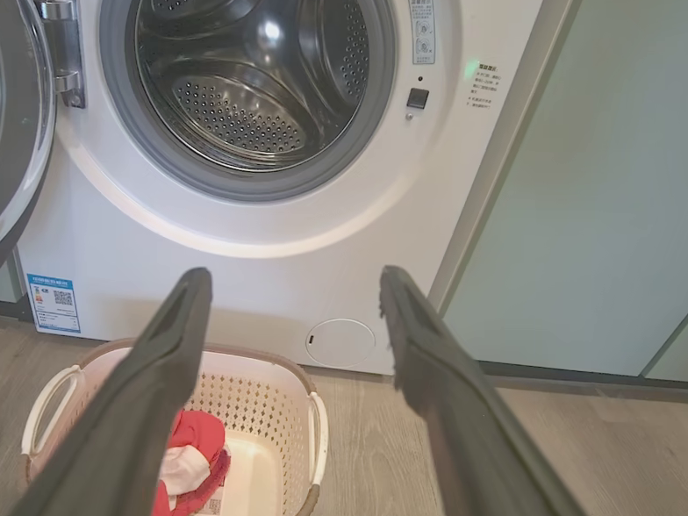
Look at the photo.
The depth of the spot at x=232, y=214 is 57.6 cm.
Seen from the camera, the spot at x=367, y=354 lies at a depth of 72.3 cm.
The estimated depth of the spot at x=584, y=94 from the camera is 50.1 cm.
